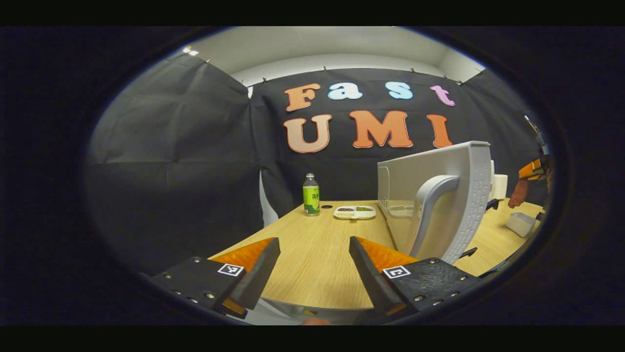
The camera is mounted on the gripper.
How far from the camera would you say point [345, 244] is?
Around 13.4 inches
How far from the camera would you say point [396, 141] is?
Around 32.5 inches
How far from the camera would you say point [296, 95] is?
Around 40.9 inches
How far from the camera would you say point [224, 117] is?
Around 31.5 inches
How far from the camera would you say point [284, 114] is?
Around 40.6 inches
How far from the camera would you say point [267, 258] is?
Around 4.2 inches
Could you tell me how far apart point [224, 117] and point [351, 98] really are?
Around 33.4 inches
